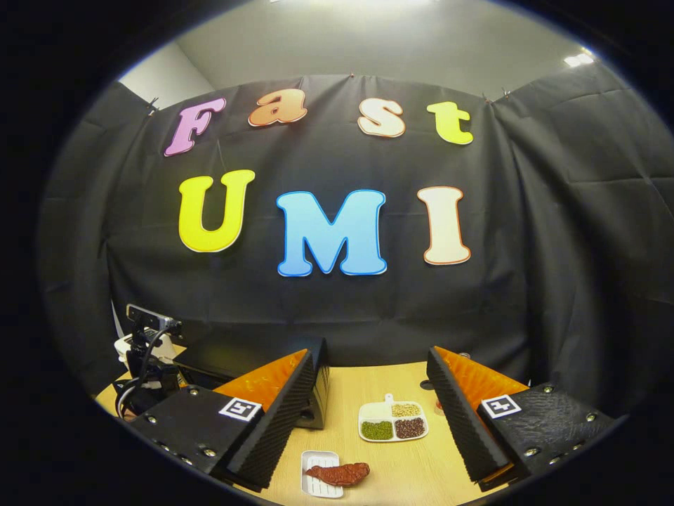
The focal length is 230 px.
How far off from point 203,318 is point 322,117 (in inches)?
36.24

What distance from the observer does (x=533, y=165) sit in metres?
0.57

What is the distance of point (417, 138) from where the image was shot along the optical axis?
0.71 m

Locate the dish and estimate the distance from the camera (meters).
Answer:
(393,422), 0.355 meters

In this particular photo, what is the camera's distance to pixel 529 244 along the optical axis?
0.59 m

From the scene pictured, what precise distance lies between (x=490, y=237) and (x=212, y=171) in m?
1.04

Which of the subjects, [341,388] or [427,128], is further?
[427,128]

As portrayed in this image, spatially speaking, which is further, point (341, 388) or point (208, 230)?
point (208, 230)

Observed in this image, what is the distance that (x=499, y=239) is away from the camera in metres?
0.67

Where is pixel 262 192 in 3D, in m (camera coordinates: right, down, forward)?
(-0.246, -0.223, 0.684)

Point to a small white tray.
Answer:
(316, 485)

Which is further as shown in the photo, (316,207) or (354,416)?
(316,207)

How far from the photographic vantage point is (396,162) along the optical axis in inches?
27.69

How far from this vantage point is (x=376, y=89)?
0.72 meters

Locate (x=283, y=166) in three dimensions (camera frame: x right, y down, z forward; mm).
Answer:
(-185, -323, 688)

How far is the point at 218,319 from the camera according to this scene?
66.8 cm

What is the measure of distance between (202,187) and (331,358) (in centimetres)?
79.8

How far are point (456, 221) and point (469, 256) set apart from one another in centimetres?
14.6

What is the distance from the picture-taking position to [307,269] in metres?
0.68
